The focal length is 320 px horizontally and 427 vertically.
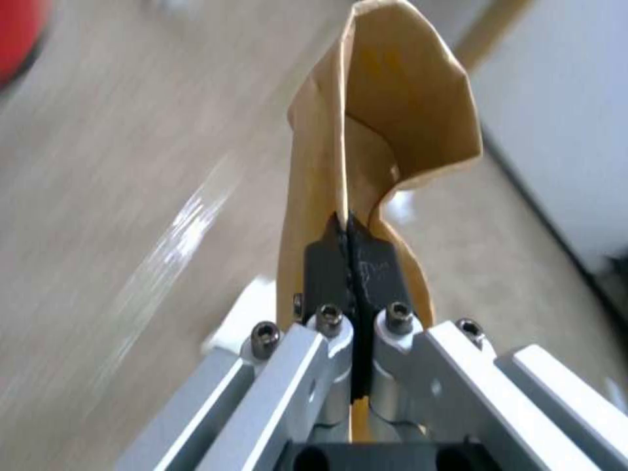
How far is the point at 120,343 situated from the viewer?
29.5 cm

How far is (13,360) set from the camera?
0.807 feet

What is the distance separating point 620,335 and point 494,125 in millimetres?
1172

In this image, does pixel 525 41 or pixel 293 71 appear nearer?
pixel 293 71

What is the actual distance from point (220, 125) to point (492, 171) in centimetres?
145.9

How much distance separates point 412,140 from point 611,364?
190.3 centimetres

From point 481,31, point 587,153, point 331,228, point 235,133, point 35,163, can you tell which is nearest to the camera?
point 331,228

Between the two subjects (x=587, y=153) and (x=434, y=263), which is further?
(x=587, y=153)

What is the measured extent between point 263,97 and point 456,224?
2.179 feet

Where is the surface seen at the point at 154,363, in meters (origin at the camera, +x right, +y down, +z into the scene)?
(-0.156, 0.094, 0.306)

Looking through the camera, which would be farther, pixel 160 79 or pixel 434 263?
pixel 434 263

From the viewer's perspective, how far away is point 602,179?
1845mm

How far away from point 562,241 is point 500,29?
1190mm

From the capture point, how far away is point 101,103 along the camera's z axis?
0.385m

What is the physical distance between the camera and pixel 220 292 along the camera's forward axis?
381 mm

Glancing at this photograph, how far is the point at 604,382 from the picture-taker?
1.265m

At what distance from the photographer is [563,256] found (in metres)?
1.802

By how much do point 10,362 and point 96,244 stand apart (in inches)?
3.93

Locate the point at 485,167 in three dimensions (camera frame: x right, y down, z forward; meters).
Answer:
(0.807, -0.240, 1.496)

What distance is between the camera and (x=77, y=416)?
0.838 feet

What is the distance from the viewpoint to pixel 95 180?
0.342 m

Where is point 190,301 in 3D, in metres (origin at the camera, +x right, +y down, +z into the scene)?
(-0.139, 0.056, 0.353)

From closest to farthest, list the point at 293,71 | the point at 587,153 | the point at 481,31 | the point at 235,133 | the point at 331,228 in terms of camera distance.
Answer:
the point at 331,228
the point at 235,133
the point at 293,71
the point at 481,31
the point at 587,153
